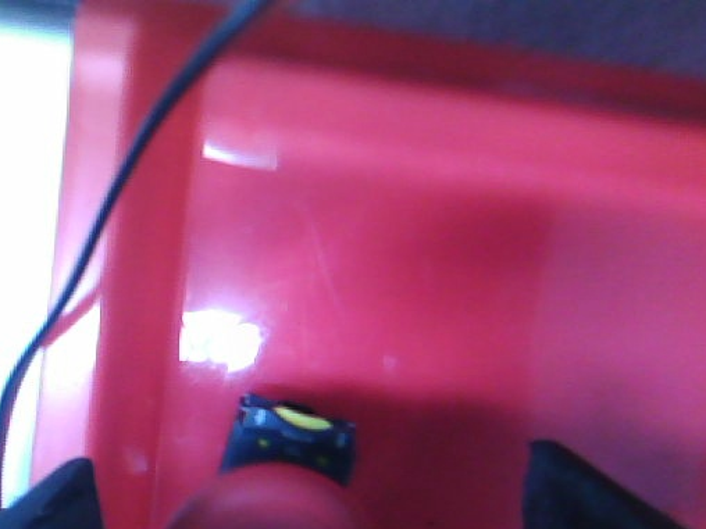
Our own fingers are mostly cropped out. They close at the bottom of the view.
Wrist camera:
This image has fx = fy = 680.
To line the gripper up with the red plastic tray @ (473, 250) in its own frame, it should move 41 mm to the right and 23 mm up.
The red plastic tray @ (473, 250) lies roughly 93 mm from the fingertips.
